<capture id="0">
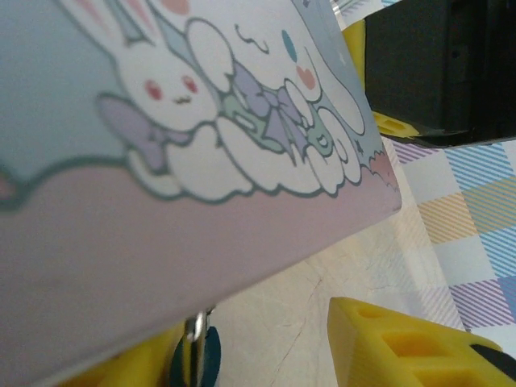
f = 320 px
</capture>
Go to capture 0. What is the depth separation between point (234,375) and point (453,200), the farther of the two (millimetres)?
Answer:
499 mm
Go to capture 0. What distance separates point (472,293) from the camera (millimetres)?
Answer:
620 mm
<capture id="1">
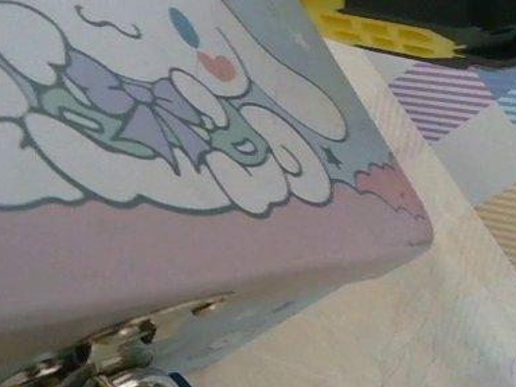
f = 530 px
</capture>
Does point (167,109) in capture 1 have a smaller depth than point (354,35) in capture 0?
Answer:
Yes
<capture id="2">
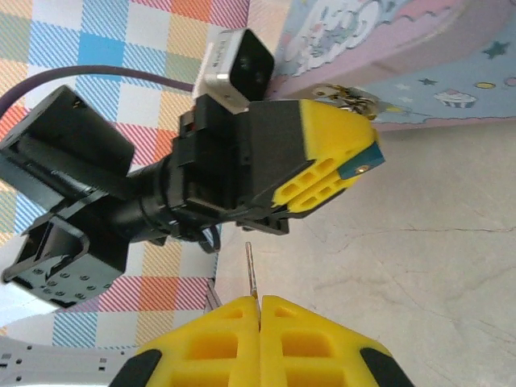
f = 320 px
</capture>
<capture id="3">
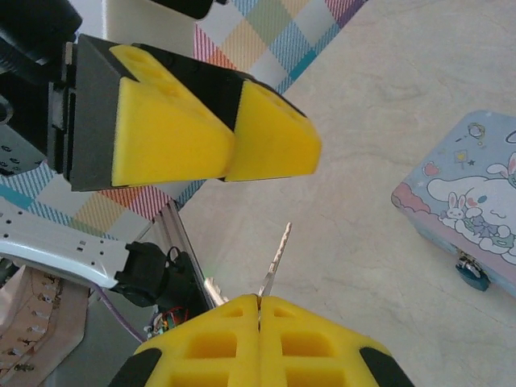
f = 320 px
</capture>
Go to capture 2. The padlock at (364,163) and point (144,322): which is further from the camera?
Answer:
Point (144,322)
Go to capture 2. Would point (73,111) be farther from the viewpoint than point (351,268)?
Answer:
No
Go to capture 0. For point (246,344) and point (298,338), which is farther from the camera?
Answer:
Point (298,338)
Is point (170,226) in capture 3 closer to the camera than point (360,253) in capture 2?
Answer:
No
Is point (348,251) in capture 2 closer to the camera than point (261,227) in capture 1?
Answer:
No
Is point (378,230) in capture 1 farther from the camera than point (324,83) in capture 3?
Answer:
No
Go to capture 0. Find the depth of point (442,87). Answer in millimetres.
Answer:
128 mm
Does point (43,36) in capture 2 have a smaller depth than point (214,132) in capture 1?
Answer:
No
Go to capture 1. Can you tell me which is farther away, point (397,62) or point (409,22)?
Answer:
Point (397,62)
